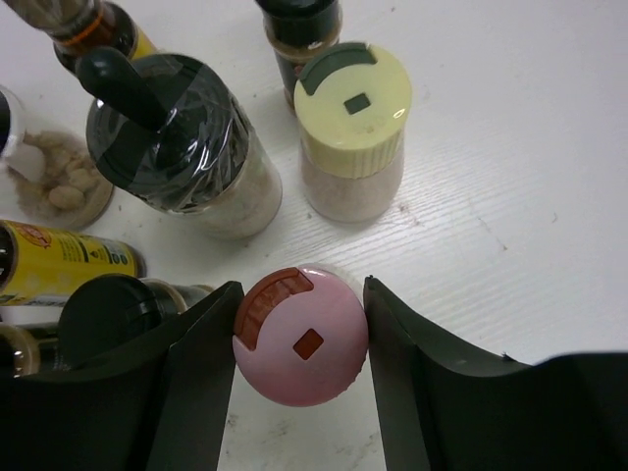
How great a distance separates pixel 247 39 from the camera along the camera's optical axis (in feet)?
0.918

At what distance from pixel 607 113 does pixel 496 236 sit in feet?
0.370

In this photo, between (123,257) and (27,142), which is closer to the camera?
(27,142)

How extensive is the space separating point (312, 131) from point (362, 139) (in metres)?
0.020

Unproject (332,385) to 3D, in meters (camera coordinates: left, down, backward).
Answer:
(-0.005, 0.047, -0.123)

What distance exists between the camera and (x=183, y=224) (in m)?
0.260

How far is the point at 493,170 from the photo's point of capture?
25.0cm

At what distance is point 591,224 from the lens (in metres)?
0.239

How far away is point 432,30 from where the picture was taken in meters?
0.270

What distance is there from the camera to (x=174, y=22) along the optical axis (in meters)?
0.287

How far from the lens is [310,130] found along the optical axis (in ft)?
0.495

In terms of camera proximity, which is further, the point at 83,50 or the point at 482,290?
the point at 482,290

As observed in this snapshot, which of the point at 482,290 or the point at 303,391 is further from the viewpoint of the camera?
the point at 482,290

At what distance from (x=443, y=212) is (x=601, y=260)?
100 millimetres

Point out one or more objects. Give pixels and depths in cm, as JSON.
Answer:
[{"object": "pink-capped bottle", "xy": [300, 339], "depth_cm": 12.2}]

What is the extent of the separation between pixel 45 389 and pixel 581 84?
1.050 feet

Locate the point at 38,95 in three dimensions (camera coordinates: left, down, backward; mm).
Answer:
(208, -108, -286)

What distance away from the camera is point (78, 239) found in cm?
20.1
